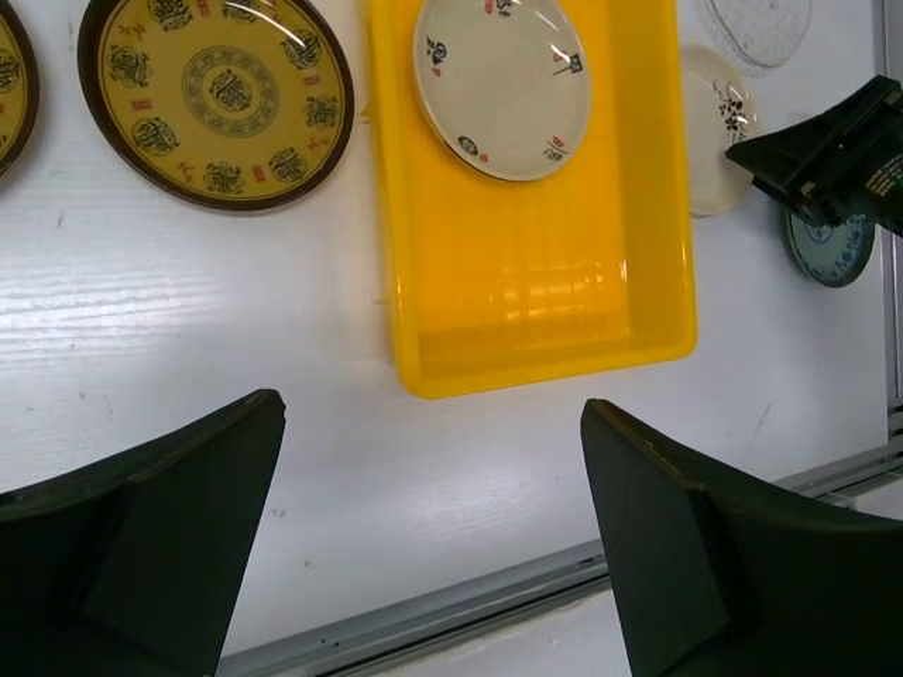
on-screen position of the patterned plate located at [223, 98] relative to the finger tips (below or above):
above
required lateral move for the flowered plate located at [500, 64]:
right
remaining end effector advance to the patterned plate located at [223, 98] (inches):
9.6
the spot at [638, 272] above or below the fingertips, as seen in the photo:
above
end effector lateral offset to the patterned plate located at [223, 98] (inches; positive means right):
-5.3
